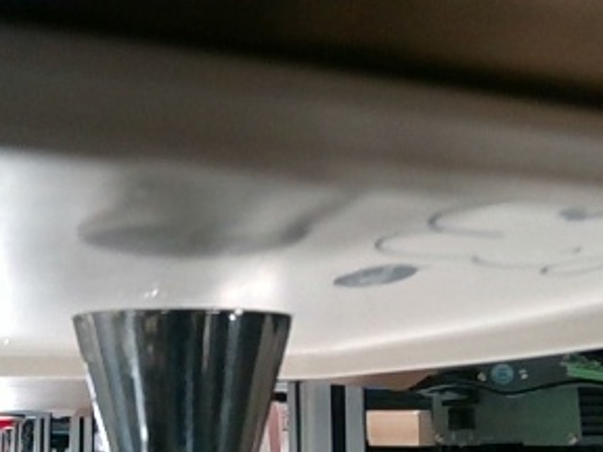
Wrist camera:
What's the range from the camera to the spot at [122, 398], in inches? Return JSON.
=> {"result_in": 5.1}
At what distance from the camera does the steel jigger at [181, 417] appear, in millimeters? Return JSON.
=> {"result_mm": 128}
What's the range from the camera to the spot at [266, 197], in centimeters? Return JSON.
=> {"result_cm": 11.5}
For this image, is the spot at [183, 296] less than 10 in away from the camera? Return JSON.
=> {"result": true}
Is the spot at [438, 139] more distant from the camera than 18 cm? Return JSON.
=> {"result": false}
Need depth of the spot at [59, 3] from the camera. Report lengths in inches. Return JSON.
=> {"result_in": 2.8}
